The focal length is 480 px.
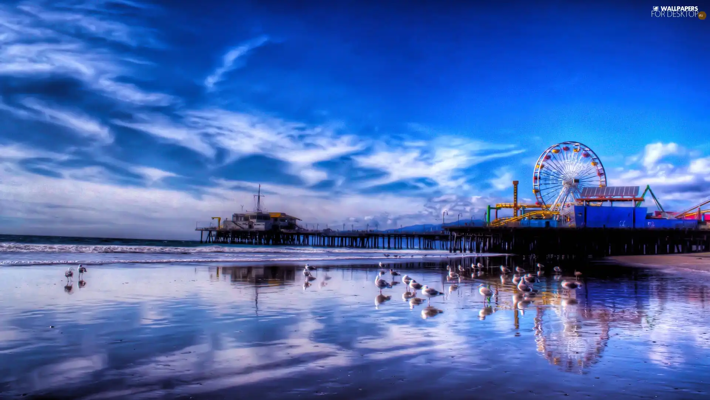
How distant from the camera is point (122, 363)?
6.09 metres

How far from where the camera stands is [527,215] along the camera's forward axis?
2623 inches

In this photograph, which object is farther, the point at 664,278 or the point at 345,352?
the point at 664,278

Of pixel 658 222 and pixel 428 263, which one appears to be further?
pixel 658 222

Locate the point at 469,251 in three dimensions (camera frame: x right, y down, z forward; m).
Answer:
(16.40, 7.42, 68.31)

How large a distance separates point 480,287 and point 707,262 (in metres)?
27.3

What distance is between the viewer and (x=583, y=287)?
16.3 meters

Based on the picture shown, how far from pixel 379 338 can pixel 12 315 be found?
7.51 meters

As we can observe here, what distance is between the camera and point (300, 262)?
31.5 meters

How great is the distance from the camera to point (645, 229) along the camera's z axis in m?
54.2

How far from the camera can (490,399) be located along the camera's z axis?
15.5ft

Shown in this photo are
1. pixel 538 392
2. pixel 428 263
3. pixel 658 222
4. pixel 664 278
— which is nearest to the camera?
pixel 538 392

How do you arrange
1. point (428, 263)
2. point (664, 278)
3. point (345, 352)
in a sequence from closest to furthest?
point (345, 352), point (664, 278), point (428, 263)

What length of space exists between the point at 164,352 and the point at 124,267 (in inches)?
724

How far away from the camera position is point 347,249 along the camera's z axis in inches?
2879

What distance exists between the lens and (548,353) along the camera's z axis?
6625mm

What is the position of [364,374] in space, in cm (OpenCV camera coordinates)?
(12, 208, 567)

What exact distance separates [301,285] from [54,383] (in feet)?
36.3

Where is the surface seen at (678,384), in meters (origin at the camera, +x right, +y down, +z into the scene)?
(3.57, 2.03, 5.25)

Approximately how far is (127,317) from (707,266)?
30.4 metres

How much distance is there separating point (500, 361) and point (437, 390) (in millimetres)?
1563

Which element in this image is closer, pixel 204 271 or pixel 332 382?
pixel 332 382

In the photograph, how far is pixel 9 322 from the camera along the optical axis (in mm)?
8805
